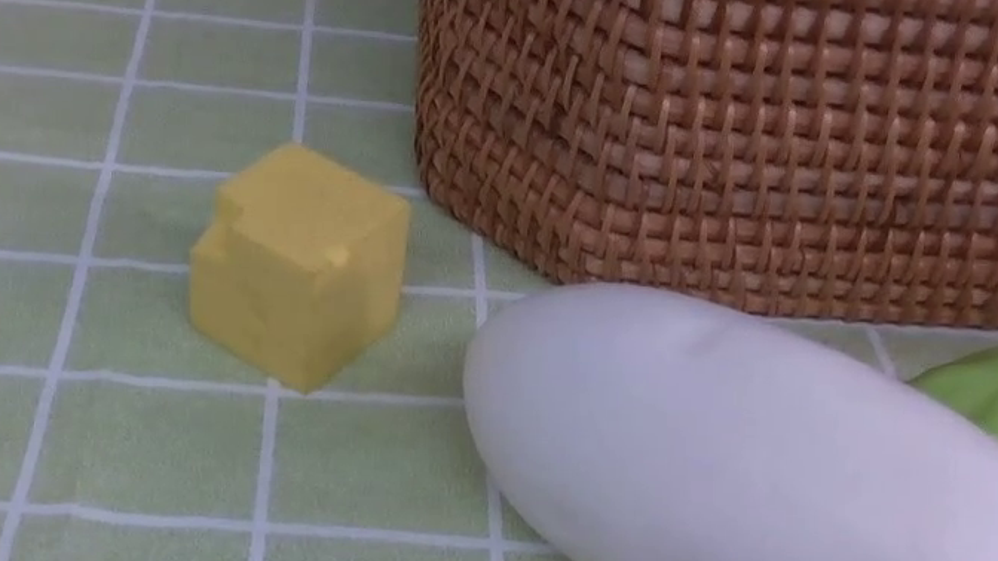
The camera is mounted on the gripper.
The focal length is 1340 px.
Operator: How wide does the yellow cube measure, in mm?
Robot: The real width of the yellow cube is roughly 47 millimetres.
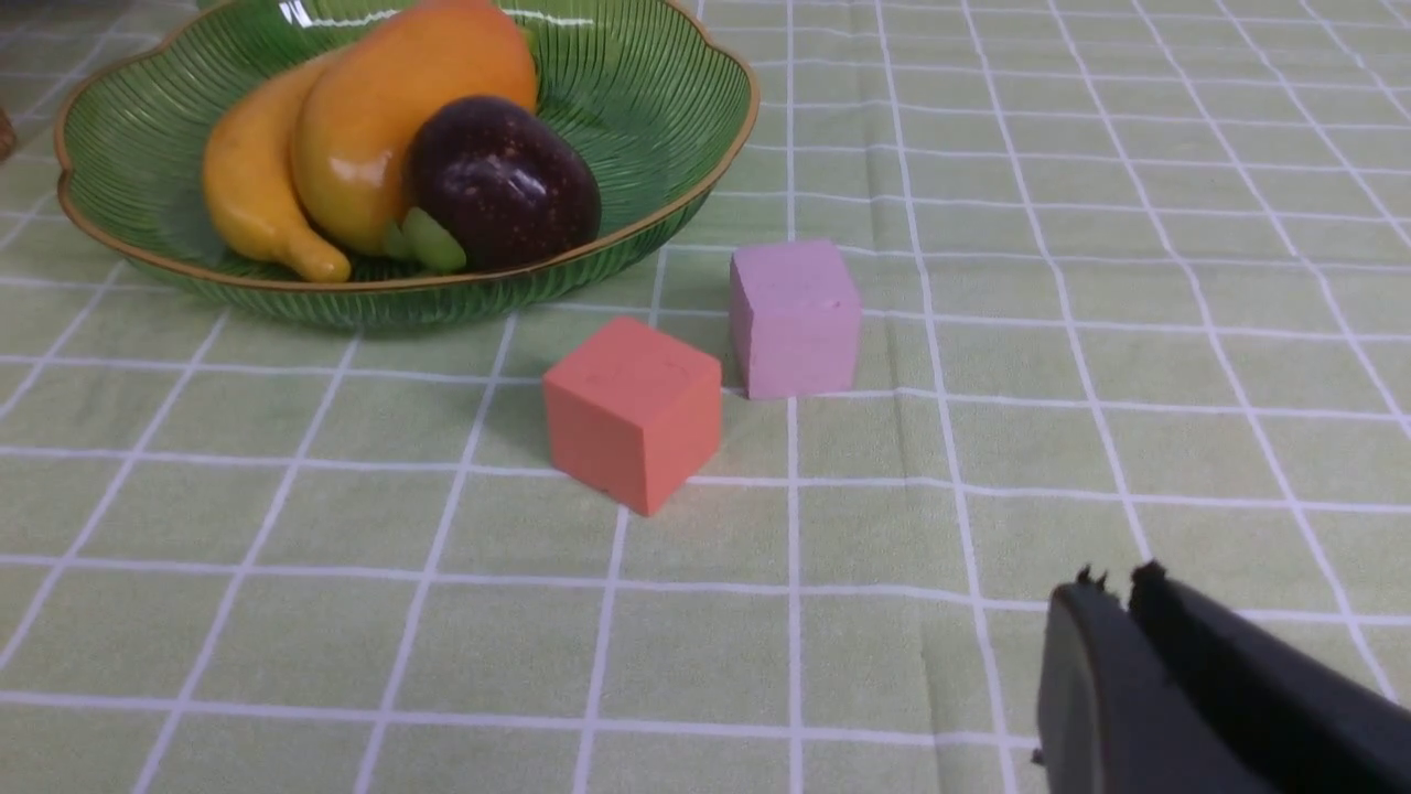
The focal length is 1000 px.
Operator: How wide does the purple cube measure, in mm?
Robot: The real width of the purple cube is roughly 41 millimetres.
